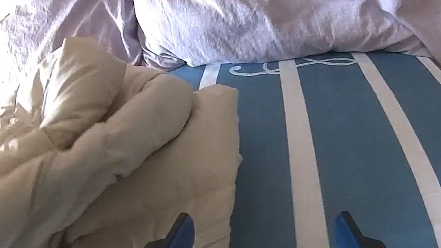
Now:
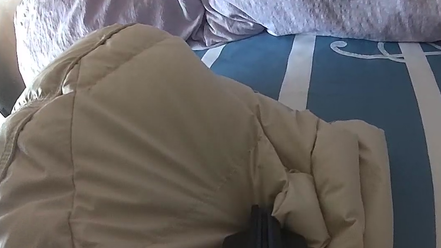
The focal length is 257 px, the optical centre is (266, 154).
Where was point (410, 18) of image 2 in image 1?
[282, 42]
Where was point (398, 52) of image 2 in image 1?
[276, 68]
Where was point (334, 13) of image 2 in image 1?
[230, 47]
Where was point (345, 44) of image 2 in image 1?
[240, 67]
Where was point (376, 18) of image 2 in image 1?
[258, 47]
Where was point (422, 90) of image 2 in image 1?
[288, 89]
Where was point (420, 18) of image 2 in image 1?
[289, 42]
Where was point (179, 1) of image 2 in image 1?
[124, 44]
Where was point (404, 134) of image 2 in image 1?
[270, 116]
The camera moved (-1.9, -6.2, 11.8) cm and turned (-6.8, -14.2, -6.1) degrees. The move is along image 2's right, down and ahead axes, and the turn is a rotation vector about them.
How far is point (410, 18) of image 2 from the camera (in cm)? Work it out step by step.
Match in image 1: (282, 42)
Lens distortion: too large to triangulate
Depth by eye ≈ 20.5 cm
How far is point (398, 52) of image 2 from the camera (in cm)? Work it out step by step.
Match in image 1: (276, 68)
Lens distortion: too large to triangulate
Depth by eye ≈ 23.7 cm
